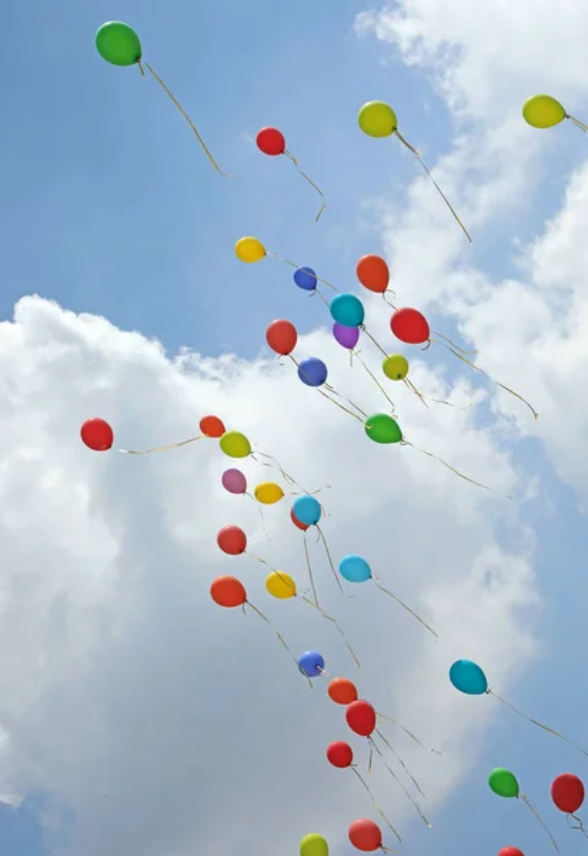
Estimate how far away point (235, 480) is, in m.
9.95
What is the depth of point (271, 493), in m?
9.91
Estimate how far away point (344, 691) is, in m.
9.47
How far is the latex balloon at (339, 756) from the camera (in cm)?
943.0
